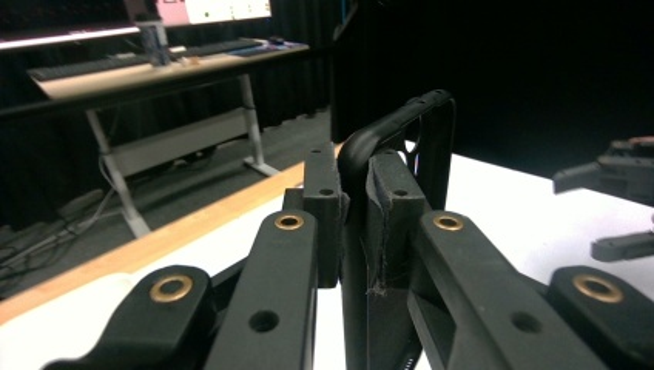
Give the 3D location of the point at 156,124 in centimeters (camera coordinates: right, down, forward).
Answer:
(-97.6, -35.2, 191.0)

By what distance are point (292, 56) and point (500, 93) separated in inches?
30.73

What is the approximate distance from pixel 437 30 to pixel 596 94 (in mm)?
576

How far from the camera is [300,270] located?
0.206ft

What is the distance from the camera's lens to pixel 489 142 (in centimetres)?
125.5

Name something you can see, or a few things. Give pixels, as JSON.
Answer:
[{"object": "case", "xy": [428, 142]}]

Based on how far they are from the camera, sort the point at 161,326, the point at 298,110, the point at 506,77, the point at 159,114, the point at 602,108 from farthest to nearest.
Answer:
the point at 298,110, the point at 159,114, the point at 506,77, the point at 602,108, the point at 161,326

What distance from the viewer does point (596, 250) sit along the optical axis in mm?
272

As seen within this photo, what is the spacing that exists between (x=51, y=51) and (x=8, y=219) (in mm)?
853

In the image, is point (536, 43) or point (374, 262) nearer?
point (374, 262)

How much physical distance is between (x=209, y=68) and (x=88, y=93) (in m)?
0.38

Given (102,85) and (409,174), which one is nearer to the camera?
(409,174)

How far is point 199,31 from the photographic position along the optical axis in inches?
70.68

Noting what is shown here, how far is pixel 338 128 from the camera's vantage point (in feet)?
5.48

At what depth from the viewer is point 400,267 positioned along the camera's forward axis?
0.09 m

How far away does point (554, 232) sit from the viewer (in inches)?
17.38

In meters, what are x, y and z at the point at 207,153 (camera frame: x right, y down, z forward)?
(-0.792, -0.213, 2.221)

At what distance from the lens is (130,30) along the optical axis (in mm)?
1392
